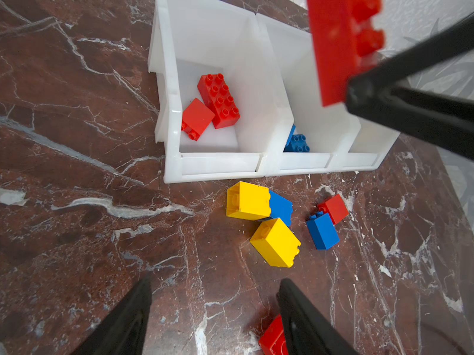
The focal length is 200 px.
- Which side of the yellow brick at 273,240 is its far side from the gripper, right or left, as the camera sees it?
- Right.
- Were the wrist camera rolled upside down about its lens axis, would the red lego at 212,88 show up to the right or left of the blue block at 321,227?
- Right.
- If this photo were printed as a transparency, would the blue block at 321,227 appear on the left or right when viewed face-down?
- Left.
